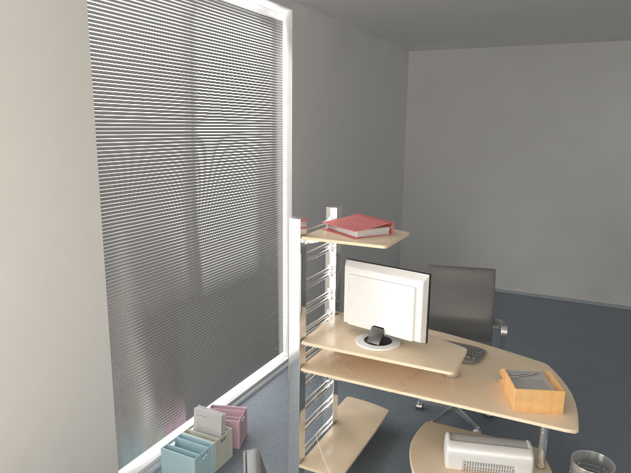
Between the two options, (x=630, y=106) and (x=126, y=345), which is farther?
(x=630, y=106)

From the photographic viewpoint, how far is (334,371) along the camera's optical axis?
2.98m

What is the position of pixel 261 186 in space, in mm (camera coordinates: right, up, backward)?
(-417, 384, -4228)

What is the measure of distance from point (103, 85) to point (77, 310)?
114 cm

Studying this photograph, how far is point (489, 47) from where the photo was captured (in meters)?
6.54

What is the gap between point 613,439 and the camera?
12.1 ft

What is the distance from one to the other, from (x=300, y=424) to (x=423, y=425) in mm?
765

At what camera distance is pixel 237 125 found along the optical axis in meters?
3.86

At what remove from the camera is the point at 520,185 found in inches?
262

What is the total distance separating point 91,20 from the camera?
2.67m

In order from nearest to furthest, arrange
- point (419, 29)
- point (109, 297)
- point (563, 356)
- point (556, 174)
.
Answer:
point (109, 297), point (563, 356), point (419, 29), point (556, 174)

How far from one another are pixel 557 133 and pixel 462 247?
1.78m

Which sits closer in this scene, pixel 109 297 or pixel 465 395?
pixel 465 395

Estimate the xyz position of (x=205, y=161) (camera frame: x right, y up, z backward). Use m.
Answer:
(-0.72, 0.49, -3.58)

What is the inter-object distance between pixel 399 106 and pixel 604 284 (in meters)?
3.24

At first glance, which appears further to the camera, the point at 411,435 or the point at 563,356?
the point at 563,356

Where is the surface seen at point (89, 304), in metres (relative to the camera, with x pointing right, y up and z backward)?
(-1.14, -0.34, -2.74)

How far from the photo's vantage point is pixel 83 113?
8.53 feet

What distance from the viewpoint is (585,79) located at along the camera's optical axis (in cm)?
616

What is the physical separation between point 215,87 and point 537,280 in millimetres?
4882

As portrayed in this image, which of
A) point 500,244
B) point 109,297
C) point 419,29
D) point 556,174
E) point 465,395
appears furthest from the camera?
point 500,244

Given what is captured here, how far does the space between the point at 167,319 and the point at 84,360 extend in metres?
0.70

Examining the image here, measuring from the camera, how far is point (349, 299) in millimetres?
3064
